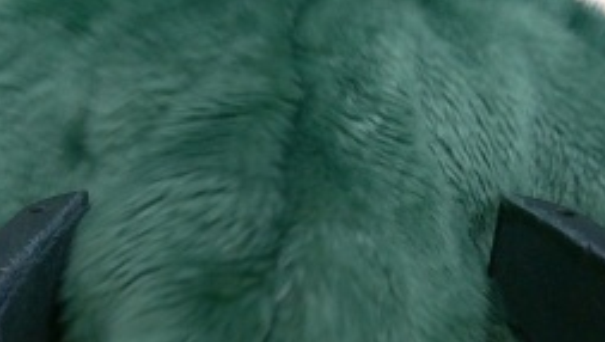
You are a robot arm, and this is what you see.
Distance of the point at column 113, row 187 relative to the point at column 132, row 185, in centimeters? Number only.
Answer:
0.4
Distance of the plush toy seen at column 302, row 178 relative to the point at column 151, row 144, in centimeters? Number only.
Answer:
2.5
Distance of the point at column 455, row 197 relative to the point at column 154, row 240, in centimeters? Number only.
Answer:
4.8
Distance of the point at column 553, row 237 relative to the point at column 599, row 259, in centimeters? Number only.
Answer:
0.8
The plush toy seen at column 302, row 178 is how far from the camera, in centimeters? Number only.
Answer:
7.9
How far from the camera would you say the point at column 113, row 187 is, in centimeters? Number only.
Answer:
8.0
